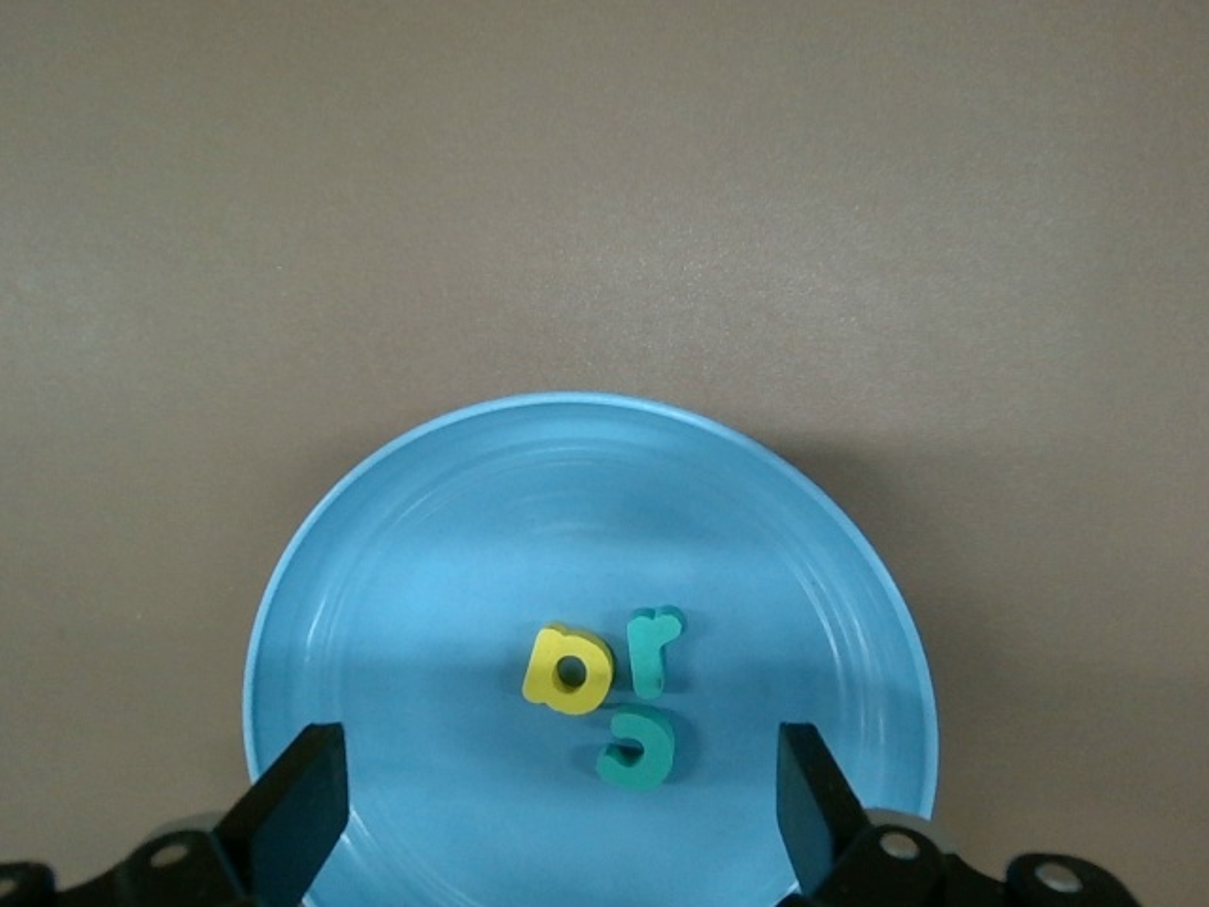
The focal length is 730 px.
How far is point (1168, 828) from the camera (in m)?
0.21
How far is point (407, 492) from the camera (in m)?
0.22
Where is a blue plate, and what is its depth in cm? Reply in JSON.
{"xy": [378, 567], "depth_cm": 22.7}
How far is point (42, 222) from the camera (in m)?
0.24
